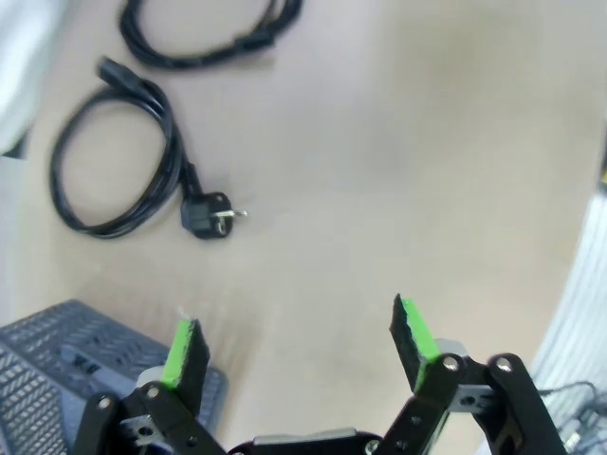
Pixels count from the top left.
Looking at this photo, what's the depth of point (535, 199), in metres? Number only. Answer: 0.274
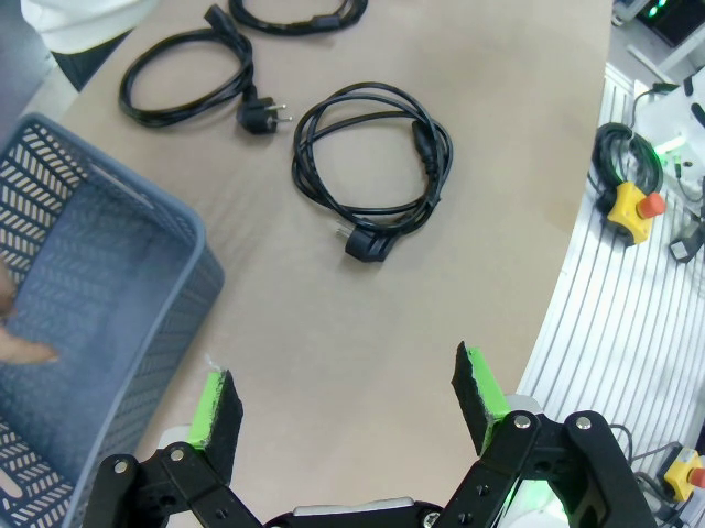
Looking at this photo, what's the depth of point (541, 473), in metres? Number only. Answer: 0.091
